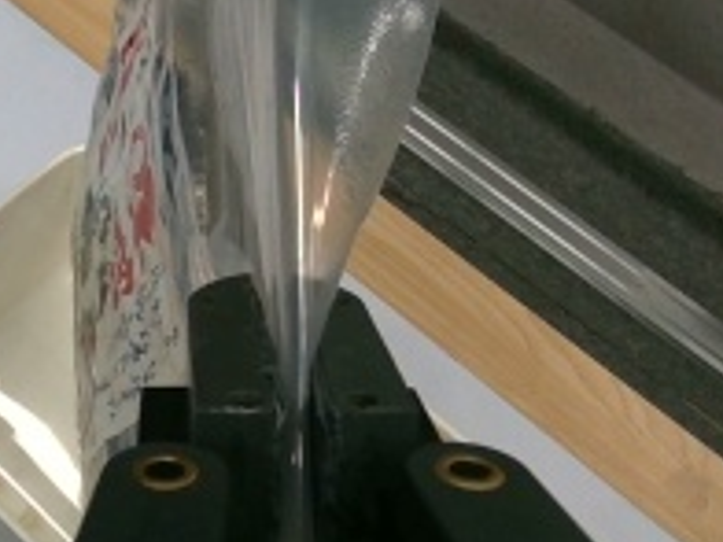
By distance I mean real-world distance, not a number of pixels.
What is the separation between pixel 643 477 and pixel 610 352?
31.23 inches

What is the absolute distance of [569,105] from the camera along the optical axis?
1.439 m

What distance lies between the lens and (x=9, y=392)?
0.363 meters

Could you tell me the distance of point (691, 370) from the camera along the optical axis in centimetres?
127.3

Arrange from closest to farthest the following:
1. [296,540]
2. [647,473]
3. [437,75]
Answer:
[296,540]
[647,473]
[437,75]

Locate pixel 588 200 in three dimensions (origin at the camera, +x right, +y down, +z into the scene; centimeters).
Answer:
(34.4, -10.9, 135.6)

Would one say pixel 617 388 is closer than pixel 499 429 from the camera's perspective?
No

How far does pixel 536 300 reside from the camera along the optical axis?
1253 mm

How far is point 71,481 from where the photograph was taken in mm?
356

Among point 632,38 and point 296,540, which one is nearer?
point 296,540

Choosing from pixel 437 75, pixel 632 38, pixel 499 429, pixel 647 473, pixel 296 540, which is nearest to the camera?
pixel 296 540

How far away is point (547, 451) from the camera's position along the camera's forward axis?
1.462 feet

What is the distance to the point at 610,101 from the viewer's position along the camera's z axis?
1.467 meters

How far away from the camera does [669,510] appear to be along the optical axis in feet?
1.559

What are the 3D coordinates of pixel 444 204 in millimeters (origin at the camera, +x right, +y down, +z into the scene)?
(119, -101, 1281)

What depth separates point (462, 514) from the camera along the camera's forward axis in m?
0.068

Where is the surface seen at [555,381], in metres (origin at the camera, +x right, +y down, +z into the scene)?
(0.107, 0.064, 0.490)

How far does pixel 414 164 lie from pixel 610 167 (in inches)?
12.90

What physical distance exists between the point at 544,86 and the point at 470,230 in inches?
12.95

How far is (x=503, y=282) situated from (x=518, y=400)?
2.571ft

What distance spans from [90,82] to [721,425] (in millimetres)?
1076

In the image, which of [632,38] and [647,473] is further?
[632,38]

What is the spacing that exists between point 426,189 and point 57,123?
88.3 centimetres
